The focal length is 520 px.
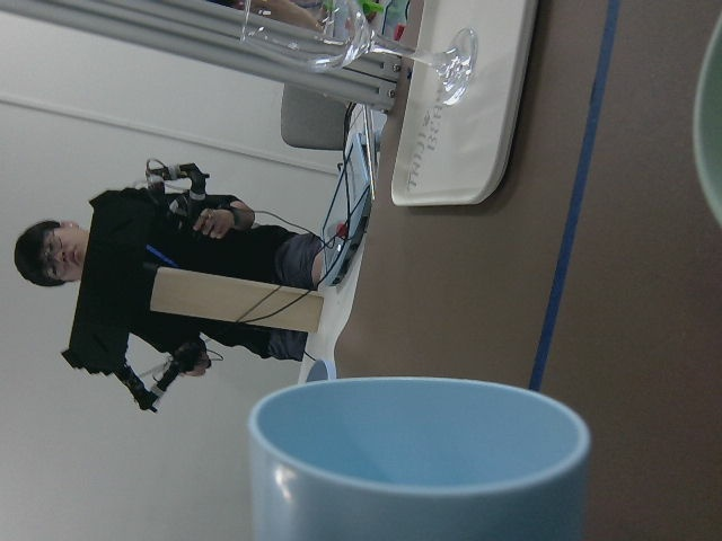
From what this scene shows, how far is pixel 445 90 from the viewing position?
1.646 feet

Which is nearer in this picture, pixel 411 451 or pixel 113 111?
pixel 411 451

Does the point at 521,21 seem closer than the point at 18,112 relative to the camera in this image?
Yes

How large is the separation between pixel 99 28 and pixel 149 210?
0.651 m

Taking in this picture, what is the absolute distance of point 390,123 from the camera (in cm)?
65.8

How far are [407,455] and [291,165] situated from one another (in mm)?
2445

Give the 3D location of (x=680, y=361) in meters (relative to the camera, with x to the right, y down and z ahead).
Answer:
(0.135, 0.037, 0.222)

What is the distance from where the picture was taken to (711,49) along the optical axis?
0.542ft

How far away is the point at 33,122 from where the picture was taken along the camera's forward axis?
2.214 m

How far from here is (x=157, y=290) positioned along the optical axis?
47.00 inches

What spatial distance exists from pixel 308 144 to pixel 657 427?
65.99 inches

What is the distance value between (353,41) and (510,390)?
0.372m

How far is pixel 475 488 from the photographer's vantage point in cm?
10.6

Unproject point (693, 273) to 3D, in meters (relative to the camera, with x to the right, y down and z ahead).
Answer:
(0.142, 0.000, 0.224)

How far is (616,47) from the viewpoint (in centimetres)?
29.2

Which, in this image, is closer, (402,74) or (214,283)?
(402,74)

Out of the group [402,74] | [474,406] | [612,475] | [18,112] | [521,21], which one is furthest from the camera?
[18,112]

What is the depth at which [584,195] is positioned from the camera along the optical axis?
29.7cm

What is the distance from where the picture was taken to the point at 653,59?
26.4cm

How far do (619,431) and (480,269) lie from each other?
170mm

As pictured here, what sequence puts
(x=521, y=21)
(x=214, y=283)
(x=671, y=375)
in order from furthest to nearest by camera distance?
1. (x=214, y=283)
2. (x=521, y=21)
3. (x=671, y=375)

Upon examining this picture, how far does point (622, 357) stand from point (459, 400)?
4.71 inches

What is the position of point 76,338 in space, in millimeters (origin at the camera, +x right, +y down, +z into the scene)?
(-631, 144, 1158)
